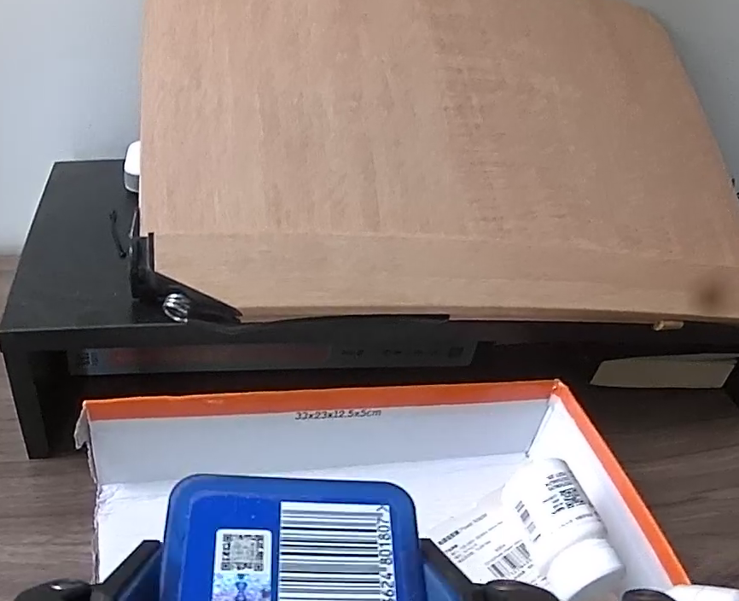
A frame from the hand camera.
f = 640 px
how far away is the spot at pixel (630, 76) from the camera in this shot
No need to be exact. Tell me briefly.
Its depth is about 40 cm.

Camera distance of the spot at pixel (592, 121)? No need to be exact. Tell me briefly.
I'd say 37 cm.

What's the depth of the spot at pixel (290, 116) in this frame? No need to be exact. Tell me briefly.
Roughly 30 cm from the viewpoint.

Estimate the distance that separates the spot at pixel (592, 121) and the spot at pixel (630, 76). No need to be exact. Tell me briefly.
About 8 cm, straight-line.

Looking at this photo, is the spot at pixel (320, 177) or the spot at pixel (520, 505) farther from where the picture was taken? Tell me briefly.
The spot at pixel (320, 177) sits farther back.

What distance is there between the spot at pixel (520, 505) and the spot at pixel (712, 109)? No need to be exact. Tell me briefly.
The distance is about 48 cm.

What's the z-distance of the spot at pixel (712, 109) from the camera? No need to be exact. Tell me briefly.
Depth: 52 cm.

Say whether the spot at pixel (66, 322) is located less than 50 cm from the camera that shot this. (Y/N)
Y

